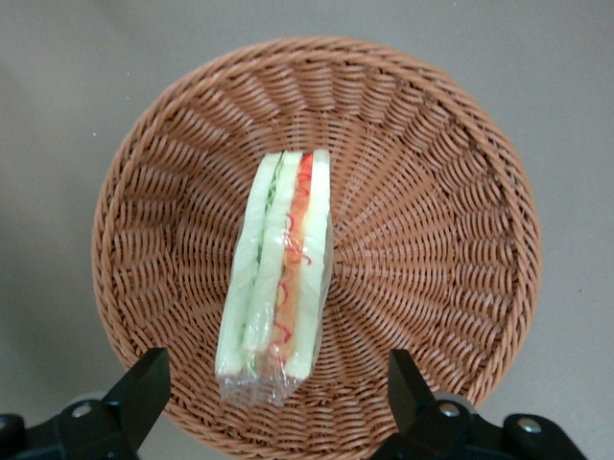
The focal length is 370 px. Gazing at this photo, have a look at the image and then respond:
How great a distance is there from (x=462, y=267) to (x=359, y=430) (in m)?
0.144

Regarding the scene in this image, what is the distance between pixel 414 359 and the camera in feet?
0.959

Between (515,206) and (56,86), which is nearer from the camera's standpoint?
(515,206)

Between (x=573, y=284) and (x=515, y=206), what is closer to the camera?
(x=515, y=206)

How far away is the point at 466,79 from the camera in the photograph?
0.277m

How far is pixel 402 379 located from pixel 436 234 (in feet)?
0.570

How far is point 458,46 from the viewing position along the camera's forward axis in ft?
0.896

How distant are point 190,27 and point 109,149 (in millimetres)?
111

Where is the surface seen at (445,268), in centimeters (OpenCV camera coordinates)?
(10.3, 2.6, 28.2)

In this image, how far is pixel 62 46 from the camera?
0.276m

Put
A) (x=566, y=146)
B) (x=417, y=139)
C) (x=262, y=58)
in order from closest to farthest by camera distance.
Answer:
1. (x=262, y=58)
2. (x=417, y=139)
3. (x=566, y=146)

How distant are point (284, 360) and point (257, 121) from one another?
17.0 centimetres

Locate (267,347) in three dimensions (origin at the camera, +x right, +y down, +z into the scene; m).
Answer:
(-0.020, 0.053, 0.174)

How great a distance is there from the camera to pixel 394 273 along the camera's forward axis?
0.924ft

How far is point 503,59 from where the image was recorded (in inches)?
10.79

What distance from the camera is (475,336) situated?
26.3cm

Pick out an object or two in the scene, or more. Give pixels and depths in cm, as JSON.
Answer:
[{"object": "basket", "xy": [422, 192], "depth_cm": 27.5}, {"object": "sandwich", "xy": [278, 273], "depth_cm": 18.8}]

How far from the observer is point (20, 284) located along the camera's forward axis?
0.998 ft
